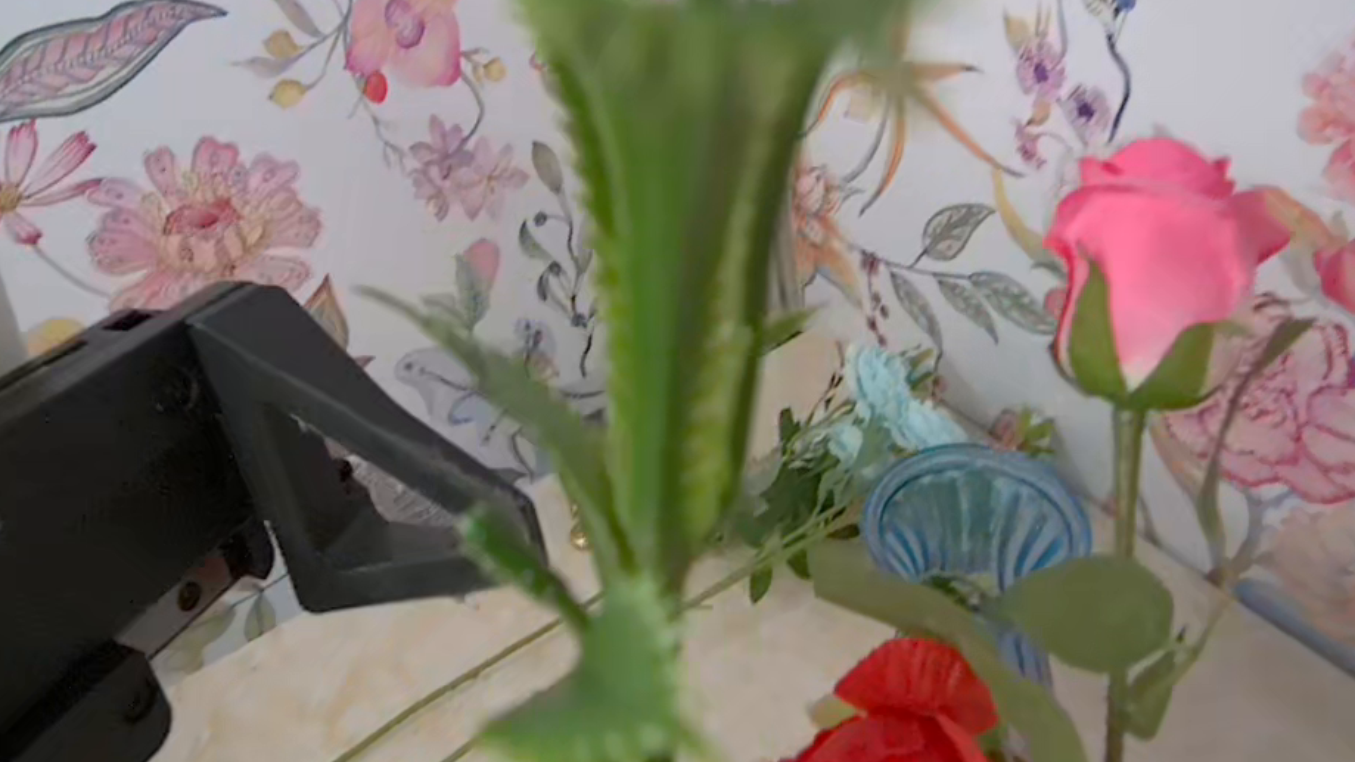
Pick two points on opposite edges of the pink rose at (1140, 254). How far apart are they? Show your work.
True size ≈ 4.2 cm
Opposite edges: (1080, 179), (1196, 325)
Apparent size = √((1196 − 1080)² + (325 − 179)²) = 186 px
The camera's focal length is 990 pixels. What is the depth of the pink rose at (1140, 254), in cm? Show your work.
Distance = focal length × true size ÷ apparent size = 990 × 4.2 ÷ 186 = 22.4 cm
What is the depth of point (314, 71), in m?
0.705
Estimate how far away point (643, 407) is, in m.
0.063
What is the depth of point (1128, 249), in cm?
23.7
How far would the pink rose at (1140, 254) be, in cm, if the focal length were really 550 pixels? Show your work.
Distance = focal length × true size ÷ apparent size = 550 × 4.2 ÷ 186 = 12.4 cm
